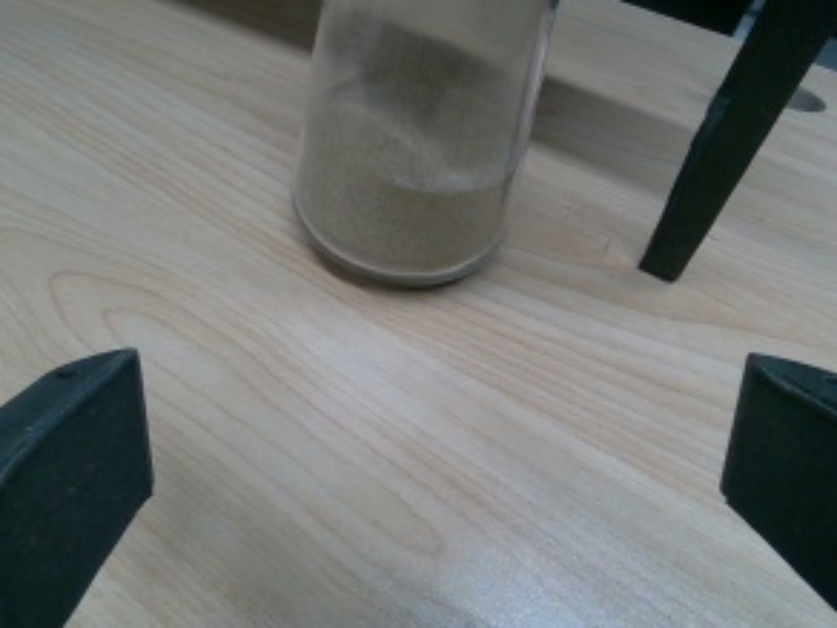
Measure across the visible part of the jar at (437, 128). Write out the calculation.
Real size ≈ 5.0 cm
Opposite edges: (308, 102), (527, 146)
Apparent size = √((527 - 308)² + (146 - 102)²) = 223 px
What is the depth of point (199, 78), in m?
0.216
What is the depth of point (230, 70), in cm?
22.4
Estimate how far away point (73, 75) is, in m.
0.205
